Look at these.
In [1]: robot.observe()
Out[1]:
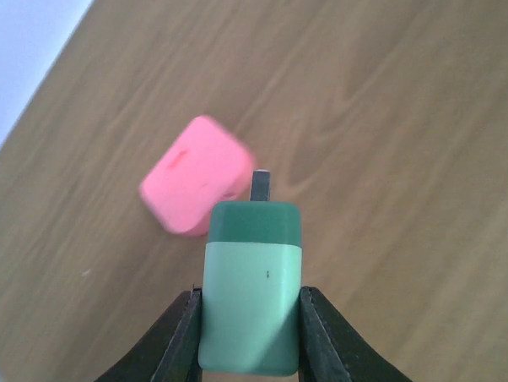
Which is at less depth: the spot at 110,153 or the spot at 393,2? the spot at 393,2
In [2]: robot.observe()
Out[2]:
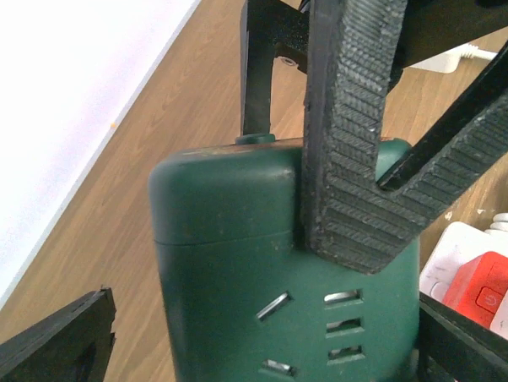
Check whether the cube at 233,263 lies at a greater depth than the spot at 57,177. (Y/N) N
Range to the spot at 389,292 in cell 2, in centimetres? approx. 6.8cm
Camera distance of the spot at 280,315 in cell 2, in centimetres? approx. 6.4cm
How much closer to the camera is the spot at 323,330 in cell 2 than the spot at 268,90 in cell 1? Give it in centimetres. 14.5cm
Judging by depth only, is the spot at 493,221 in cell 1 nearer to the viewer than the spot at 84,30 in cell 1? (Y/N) Y
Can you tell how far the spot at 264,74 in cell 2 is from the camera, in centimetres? approx. 11.3cm
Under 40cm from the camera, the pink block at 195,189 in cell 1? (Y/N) Y
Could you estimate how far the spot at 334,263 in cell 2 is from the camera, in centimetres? approx. 6.4cm
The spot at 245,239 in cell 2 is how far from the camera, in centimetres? approx. 6.1cm
